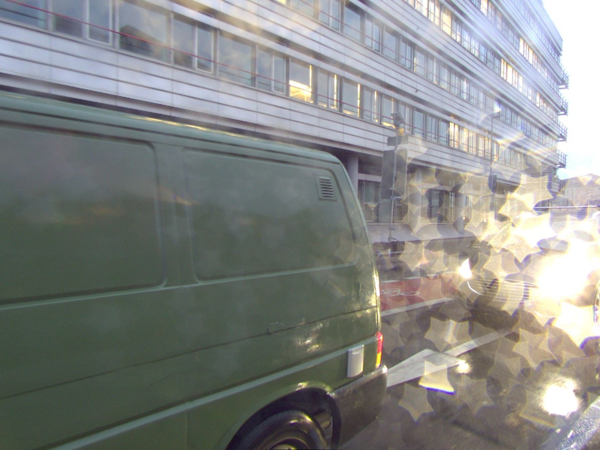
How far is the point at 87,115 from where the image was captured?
1312 mm

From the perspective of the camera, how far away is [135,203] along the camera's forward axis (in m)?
1.24

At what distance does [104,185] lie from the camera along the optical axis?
1.19 metres

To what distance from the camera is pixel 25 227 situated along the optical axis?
1.02 metres

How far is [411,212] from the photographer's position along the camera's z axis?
21.9 meters

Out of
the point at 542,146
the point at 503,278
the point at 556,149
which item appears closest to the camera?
the point at 503,278

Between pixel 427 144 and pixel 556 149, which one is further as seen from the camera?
pixel 556 149

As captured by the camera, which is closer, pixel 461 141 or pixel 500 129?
pixel 461 141

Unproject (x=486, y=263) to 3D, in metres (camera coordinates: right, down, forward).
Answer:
(2.76, 0.55, 5.50)

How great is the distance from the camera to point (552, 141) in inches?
1597

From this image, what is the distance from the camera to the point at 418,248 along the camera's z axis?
17.7m

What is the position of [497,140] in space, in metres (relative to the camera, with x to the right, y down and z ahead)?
(15.45, -6.38, 28.90)

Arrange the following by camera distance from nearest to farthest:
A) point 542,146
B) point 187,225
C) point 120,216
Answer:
1. point 120,216
2. point 187,225
3. point 542,146

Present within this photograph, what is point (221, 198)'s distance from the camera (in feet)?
5.23

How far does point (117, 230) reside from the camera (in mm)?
1188

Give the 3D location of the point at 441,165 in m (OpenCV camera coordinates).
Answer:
(8.51, -3.47, 22.26)

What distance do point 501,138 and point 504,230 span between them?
26.0 m

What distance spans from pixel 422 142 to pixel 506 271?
16.6 m

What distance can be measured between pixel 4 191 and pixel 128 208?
0.32m

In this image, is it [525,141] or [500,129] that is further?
[525,141]

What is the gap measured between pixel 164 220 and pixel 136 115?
1.43ft

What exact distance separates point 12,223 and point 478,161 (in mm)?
28195

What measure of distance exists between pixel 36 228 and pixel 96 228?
7.3 inches
